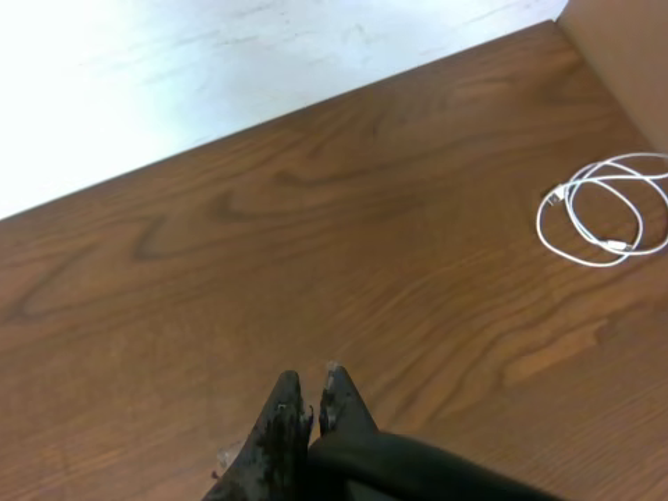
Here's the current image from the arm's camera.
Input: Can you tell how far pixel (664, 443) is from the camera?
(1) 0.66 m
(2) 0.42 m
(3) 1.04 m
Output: (2) 0.42 m
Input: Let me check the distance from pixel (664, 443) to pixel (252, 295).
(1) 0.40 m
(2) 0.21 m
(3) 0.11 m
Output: (1) 0.40 m
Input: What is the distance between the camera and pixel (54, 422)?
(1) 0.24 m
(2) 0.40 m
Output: (2) 0.40 m
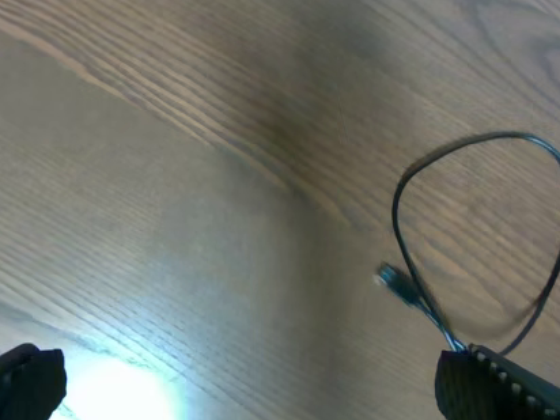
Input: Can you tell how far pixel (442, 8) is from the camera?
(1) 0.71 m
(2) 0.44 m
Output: (2) 0.44 m
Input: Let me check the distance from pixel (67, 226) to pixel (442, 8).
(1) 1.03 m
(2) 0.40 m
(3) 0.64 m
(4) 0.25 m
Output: (2) 0.40 m
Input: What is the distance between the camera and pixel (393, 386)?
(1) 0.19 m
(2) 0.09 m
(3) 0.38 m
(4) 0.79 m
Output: (3) 0.38 m
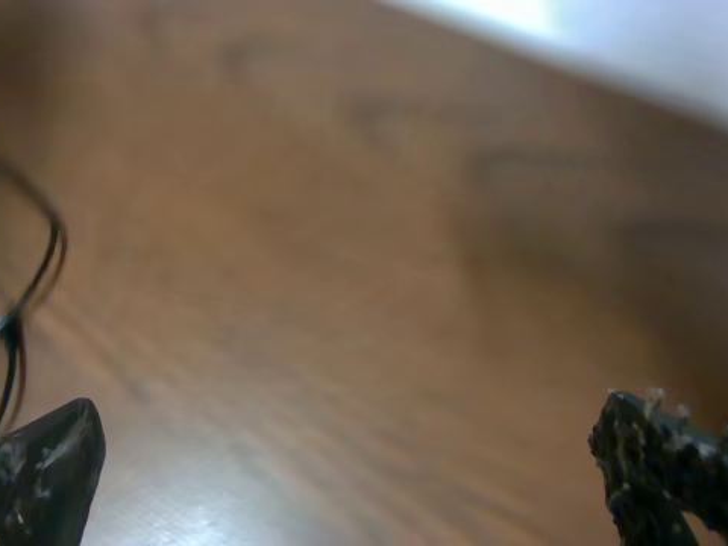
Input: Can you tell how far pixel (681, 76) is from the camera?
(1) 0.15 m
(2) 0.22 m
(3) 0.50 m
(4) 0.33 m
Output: (4) 0.33 m
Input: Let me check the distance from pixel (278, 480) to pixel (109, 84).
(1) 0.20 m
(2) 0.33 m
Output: (2) 0.33 m
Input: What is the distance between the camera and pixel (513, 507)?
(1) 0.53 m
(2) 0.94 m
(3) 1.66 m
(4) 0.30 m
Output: (4) 0.30 m
